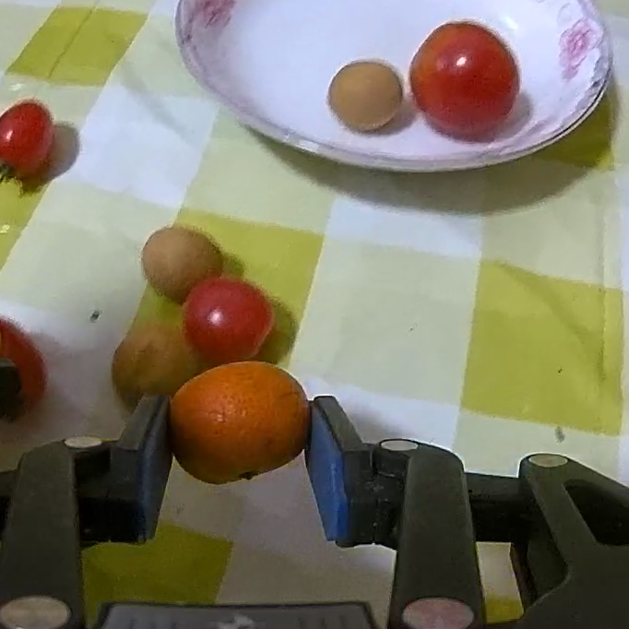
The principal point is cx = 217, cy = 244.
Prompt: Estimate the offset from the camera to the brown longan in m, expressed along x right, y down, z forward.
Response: [0.049, -0.059, 0.250]

